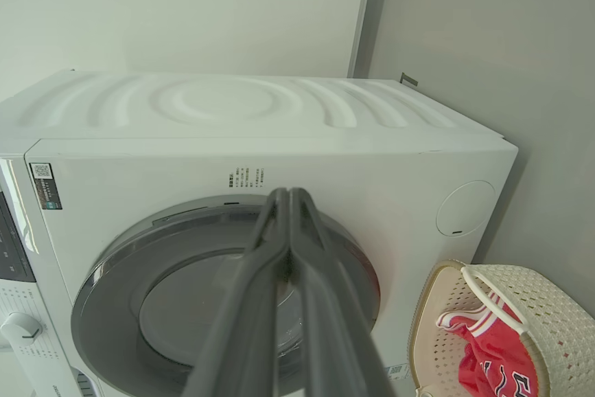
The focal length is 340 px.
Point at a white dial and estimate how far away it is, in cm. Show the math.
Pixel: (22, 328)
Edges: (8, 316), (33, 341)
Size in the image = √((33 - 8)² + (341 - 316)²) = 35 px
Physical size ≈ 5.3 cm
Depth = focal length × physical size / size in the image = 340 × 5.3 / 35 = 51.5 cm
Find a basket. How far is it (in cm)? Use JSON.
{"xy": [562, 335], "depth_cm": 37.8}
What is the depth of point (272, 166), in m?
0.445
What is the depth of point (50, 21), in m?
0.830
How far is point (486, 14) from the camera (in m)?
0.607
